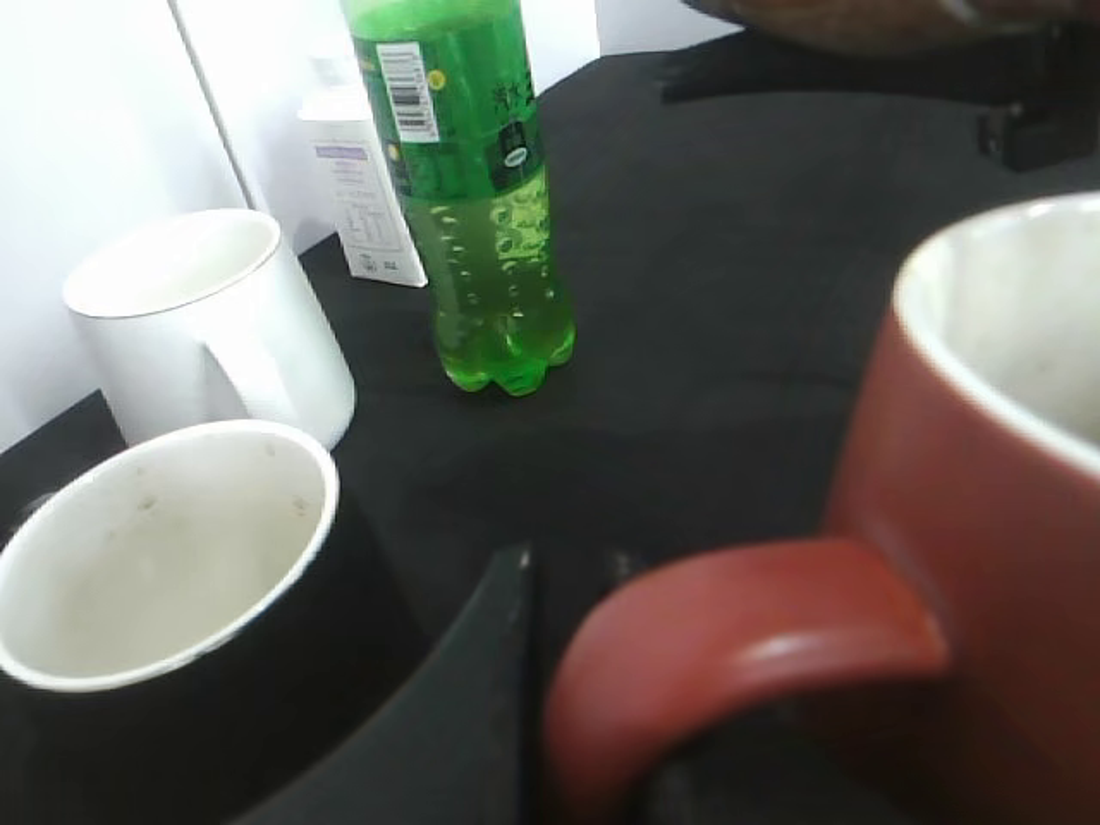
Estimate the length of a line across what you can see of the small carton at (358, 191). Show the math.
True size ≈ 10.2 cm
Endpoints: (324, 88), (388, 283)
Apparent size = √((388 - 324)² + (283 - 88)²) = 205 px
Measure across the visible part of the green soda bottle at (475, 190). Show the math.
True size ≈ 5.6 cm
Endpoints: (398, 204), (546, 178)
Apparent size = √((546 - 398)² + (204 - 178)²) = 150 px
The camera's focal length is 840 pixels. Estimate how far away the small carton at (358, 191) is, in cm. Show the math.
Distance from the camera = focal length × true size / apparent size = 840 × 10.2 / 205 = 41.8 cm
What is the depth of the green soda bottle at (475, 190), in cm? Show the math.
Distance from the camera = focal length × true size / apparent size = 840 × 5.6 / 150 = 31.4 cm
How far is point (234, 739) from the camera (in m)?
0.176
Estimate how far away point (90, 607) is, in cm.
21.1
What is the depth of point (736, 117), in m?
0.575
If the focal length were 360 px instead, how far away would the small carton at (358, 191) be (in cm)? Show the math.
Distance from the camera = focal length × true size / apparent size = 360 × 10.2 / 205 = 17.9 cm
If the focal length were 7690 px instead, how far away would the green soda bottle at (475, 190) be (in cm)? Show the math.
Distance from the camera = focal length × true size / apparent size = 7690 × 5.6 / 150 = 287.1 cm
